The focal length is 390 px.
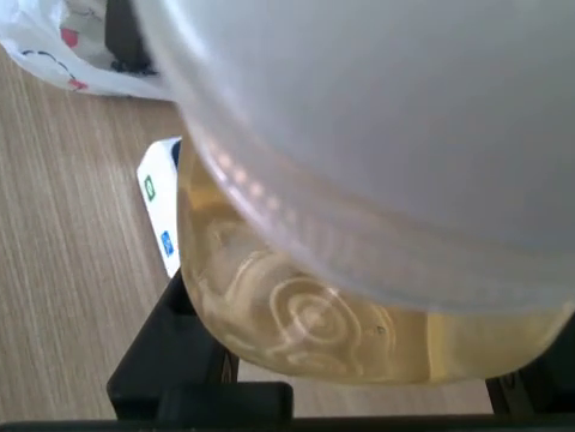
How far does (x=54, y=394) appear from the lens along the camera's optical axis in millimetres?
261

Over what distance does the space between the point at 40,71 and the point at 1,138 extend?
0.057m

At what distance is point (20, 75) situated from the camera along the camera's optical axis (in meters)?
0.323

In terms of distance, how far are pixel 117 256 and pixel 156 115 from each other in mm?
132

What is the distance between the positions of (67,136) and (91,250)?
3.80 inches

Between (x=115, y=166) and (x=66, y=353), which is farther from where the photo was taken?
(x=115, y=166)

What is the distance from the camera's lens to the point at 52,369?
0.868ft

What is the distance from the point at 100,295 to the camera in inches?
11.45

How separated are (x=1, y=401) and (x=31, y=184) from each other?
14.6 cm

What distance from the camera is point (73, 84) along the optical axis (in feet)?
1.030

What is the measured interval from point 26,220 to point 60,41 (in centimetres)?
12.6

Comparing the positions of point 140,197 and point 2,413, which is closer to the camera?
point 2,413

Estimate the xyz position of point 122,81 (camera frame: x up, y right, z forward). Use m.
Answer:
(0.102, -0.124, 0.302)

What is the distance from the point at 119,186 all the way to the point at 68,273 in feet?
0.251

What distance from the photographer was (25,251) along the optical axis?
0.924 ft

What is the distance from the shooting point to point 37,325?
0.885ft

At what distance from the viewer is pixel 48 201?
29.9cm

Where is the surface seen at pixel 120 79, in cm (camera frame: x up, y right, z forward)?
(10.3, -12.5, 30.1)

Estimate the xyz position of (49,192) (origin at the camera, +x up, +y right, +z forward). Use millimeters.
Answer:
(18, -177, 301)

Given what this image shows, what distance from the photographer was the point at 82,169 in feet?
1.040

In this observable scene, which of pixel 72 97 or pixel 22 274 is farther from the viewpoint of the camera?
pixel 72 97
